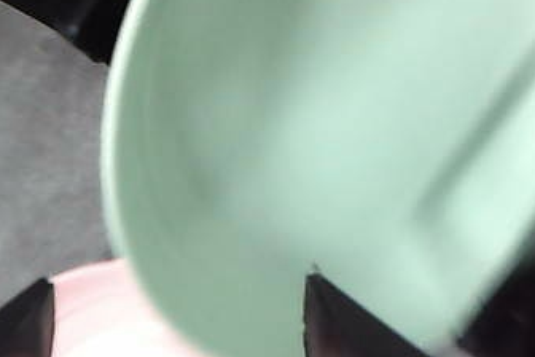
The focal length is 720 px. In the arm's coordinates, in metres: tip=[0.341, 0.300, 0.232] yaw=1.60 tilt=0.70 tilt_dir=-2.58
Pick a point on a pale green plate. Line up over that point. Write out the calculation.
Pale green plate: at (394, 26)
Going straight down, the gripper lands at: (356, 296)
Error right in the picture ~ 0.028 m
Error up in the picture ~ 0.085 m
Picture right, in the arm's axes = (cos(yaw), sin(yaw)) = (cos(1.60), sin(1.60)) = (-0.029, 1.000)
Picture up, in the arm's axes = (-sin(yaw), cos(yaw)) = (-1.000, -0.029)
Move = error right * picture right + error up * picture up = 0.028 * (-0.029, 1.000) + 0.085 * (-1.000, -0.029) = (-0.086, 0.026) m
Target = tip + move = (0.341, 0.300) + (-0.086, 0.026) = (0.255, 0.326) m
Distance to move = sqrt((-0.086)**2 + 0.026**2) = 0.090 m
Already lined up (within 0.02 m)? 0.090 >= 0.02, so no
